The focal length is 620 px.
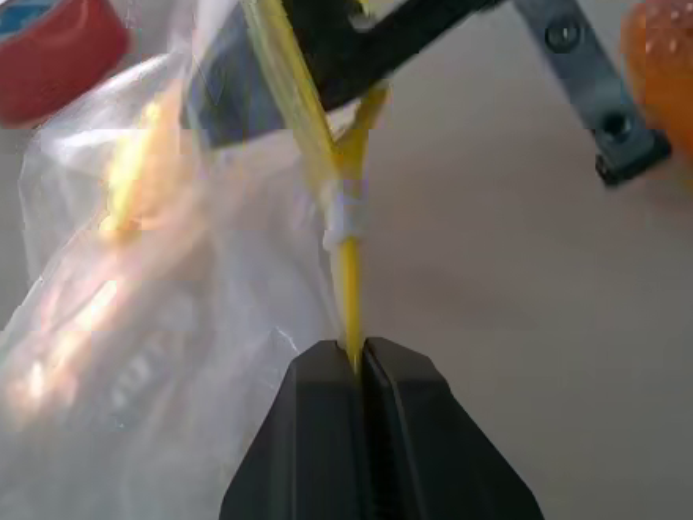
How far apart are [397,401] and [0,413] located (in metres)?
0.18

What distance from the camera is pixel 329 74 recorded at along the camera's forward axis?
140 mm

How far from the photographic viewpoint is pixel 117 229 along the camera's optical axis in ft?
0.76

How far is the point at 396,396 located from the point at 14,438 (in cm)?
17.1

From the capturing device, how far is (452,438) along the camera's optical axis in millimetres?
71

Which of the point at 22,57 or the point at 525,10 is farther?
the point at 22,57

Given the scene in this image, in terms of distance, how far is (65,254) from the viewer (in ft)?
0.79

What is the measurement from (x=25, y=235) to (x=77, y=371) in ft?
0.35

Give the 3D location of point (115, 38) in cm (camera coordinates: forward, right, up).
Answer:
(40.1, -14.9, 14.3)

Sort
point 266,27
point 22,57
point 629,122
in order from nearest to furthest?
1. point 266,27
2. point 629,122
3. point 22,57

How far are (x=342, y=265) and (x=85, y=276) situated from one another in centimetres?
15.5

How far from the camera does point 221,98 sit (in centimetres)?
13.9

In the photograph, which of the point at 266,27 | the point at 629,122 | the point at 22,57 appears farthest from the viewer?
the point at 22,57

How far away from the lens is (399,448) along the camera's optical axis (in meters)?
0.07

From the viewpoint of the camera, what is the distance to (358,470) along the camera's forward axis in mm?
66

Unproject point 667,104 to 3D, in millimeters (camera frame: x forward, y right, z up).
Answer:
(176, 84, 41)

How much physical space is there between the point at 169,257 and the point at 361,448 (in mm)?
153

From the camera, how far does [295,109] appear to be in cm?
11.5

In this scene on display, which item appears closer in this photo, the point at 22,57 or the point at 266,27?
the point at 266,27

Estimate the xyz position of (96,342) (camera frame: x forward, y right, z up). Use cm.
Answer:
(19.7, -8.2, -2.7)

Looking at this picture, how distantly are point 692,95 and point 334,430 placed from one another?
0.14 m

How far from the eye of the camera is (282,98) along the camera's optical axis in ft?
0.39
